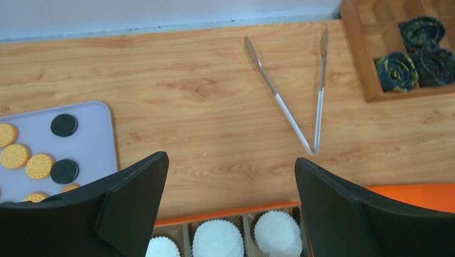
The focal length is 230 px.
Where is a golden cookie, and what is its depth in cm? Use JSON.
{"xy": [14, 156], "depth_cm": 44.0}
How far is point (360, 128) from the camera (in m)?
0.504
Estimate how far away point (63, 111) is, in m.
0.469
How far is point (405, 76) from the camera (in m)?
0.491
